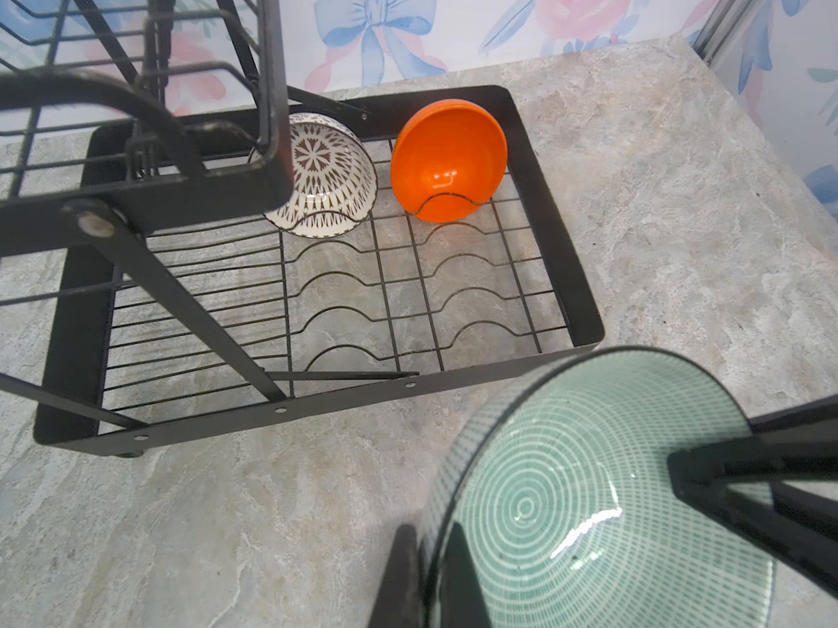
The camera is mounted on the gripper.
> In the end effector frame, what up/down move lines me up with the grey-green patterned bowl near column 610, row 571?
4.9 cm down.
> left or right to line up w/ the grey-green patterned bowl near column 610, row 571?
Right.
> to reach the plain orange bowl near column 448, row 163 do the jaws go right? Answer yes or no.
Yes.
